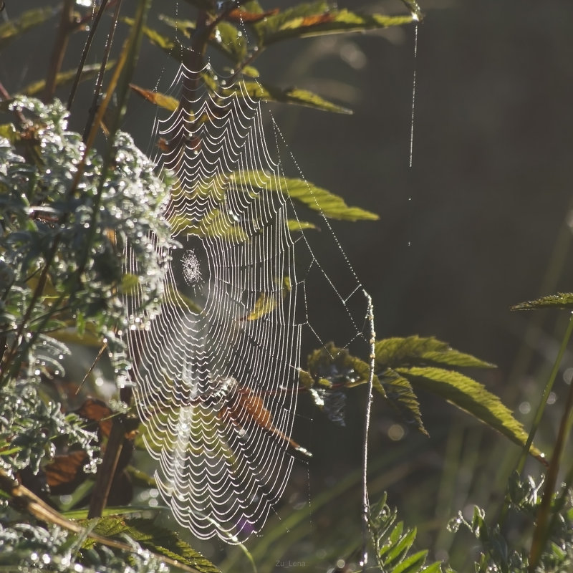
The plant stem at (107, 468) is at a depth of 46.0 cm.
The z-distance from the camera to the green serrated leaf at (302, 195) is 50.7 cm.
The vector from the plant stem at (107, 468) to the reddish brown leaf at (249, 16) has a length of 20.1 cm.
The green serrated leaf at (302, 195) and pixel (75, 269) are 15.5 cm apart.
